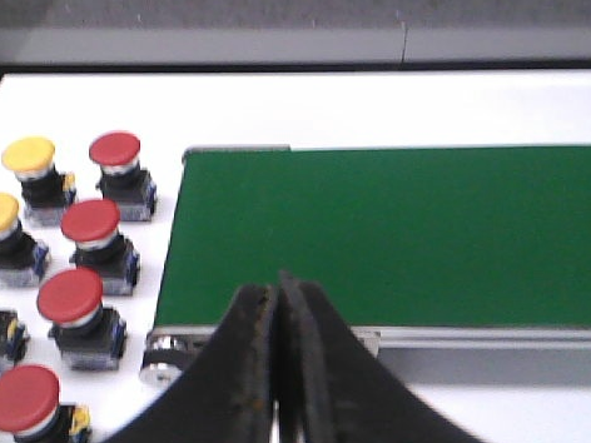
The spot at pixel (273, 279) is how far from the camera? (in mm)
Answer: 372 millimeters
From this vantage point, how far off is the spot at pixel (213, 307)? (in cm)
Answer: 36 centimeters
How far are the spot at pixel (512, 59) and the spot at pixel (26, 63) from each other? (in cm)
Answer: 50 centimeters
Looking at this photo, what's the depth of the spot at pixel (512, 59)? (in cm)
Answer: 61 centimeters
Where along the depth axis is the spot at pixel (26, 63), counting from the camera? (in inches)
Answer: 25 inches
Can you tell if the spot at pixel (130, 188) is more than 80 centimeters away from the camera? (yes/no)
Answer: no
